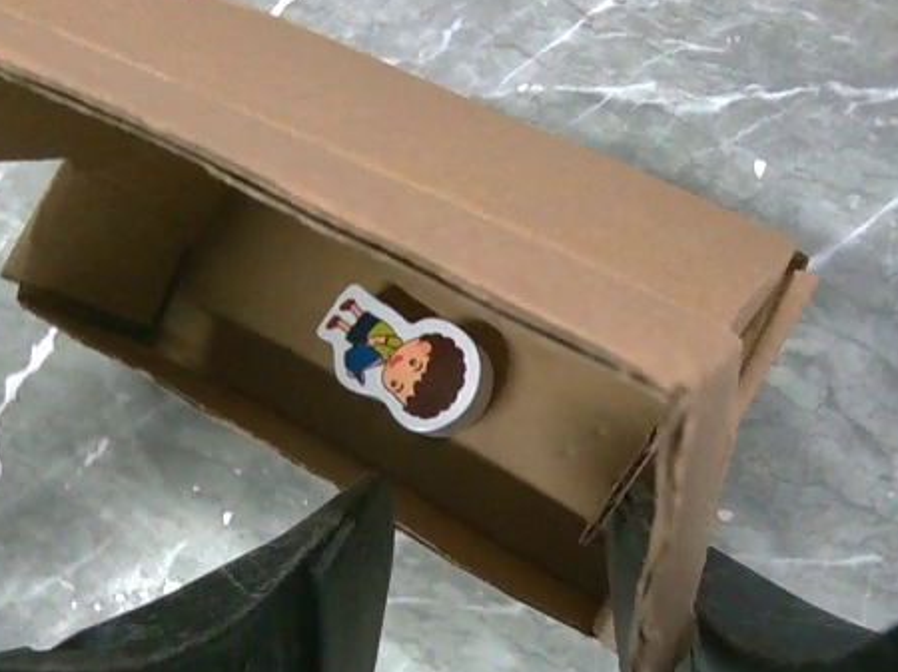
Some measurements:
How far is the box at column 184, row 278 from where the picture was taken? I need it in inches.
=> 9.7 in
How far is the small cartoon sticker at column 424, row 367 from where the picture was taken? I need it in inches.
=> 8.4 in
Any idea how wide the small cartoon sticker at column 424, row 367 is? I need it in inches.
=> 1.0 in
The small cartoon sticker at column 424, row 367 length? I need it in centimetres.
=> 5.2 cm
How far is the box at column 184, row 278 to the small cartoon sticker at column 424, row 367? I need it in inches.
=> 3.6 in
